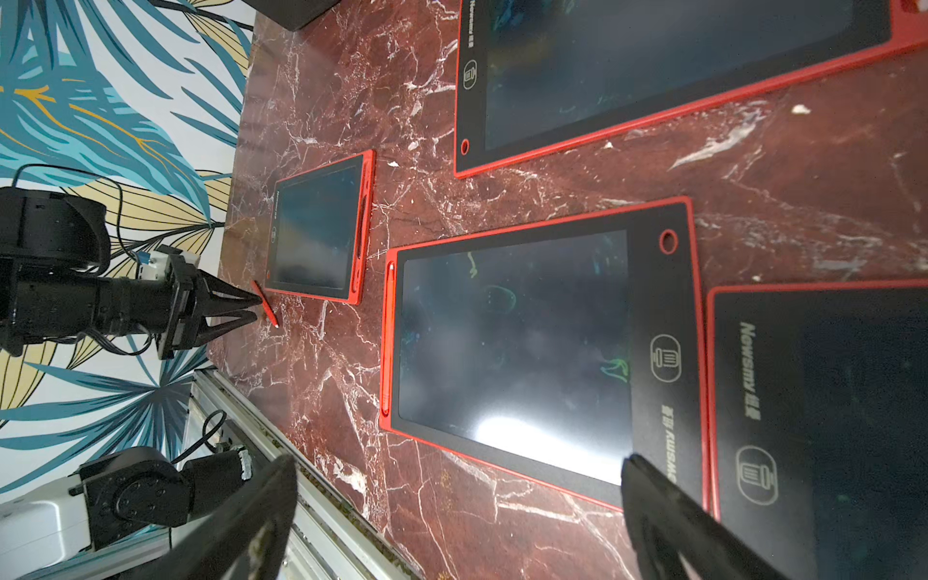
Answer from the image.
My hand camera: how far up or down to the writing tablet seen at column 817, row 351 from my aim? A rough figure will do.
1 cm up.
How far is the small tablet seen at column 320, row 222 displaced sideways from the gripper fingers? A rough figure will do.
16 cm to the left.
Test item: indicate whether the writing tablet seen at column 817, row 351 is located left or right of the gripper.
Right.
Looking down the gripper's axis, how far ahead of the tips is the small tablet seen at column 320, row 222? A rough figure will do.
Approximately 30 cm.
